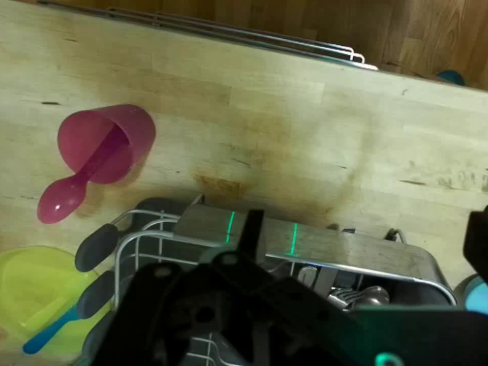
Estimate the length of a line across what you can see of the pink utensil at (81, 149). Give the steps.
Actual size ≈ 7.1 cm
Opposite edges: (62, 122), (105, 183)
Size in pixels = √((105 − 62)² + (183 − 122)²) = 75 px
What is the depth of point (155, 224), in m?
0.43
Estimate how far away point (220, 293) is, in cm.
11.1
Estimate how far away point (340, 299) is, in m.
0.46
